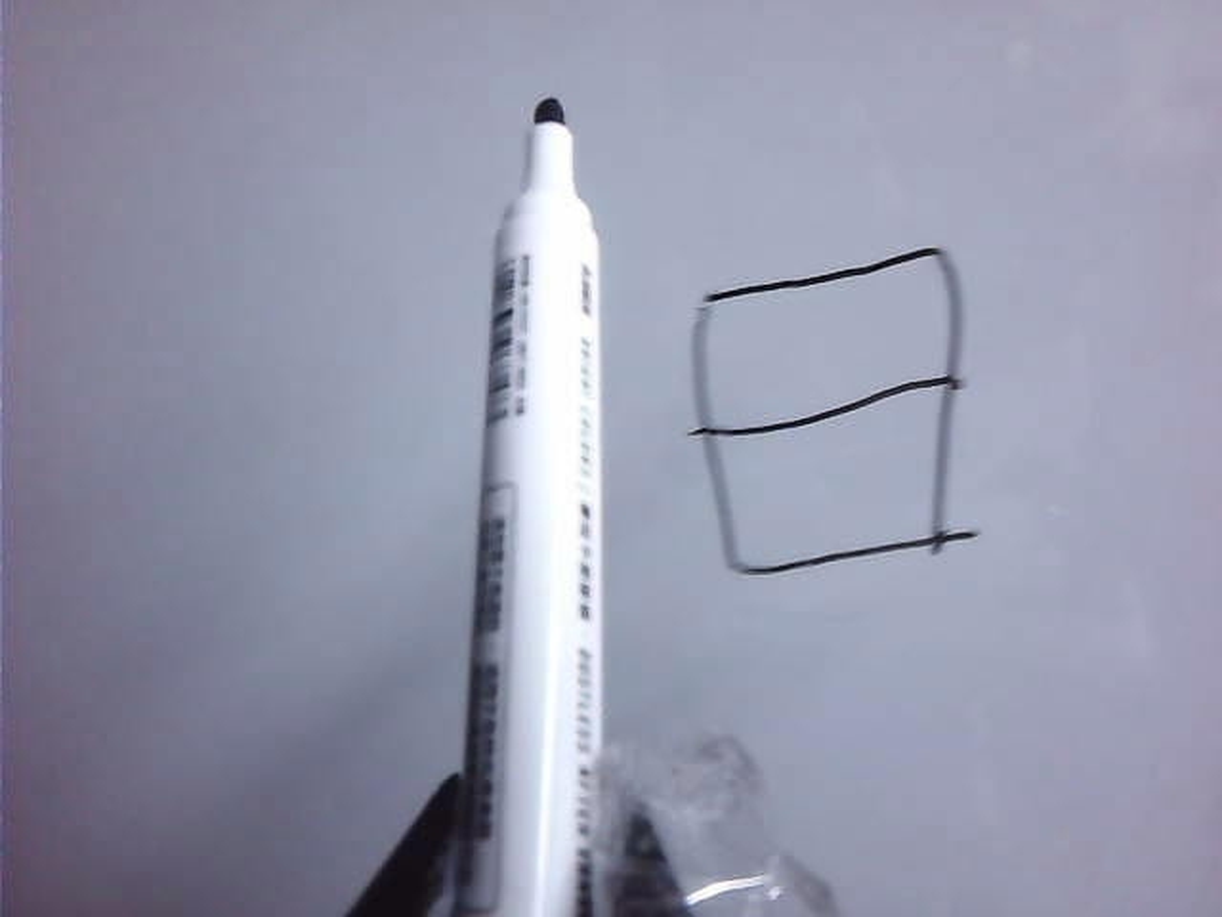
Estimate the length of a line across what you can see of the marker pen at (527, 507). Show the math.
Real size ~ 1.4 cm
Edge pixels: (480, 505), (600, 512)
Size in pixels = sqrt((600 - 480)**2 + (512 - 505)**2) = 120 px
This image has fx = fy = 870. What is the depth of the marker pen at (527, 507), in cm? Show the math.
Depth = focal length * real size / size in pixels = 870 * 1.4 / 120 = 10.2 cm
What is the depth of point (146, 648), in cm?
45.2
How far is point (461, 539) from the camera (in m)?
0.38
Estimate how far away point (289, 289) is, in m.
0.35
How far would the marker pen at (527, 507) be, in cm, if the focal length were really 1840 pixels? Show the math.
Depth = focal length * real size / size in pixels = 1840 * 1.4 / 120 = 21.5 cm
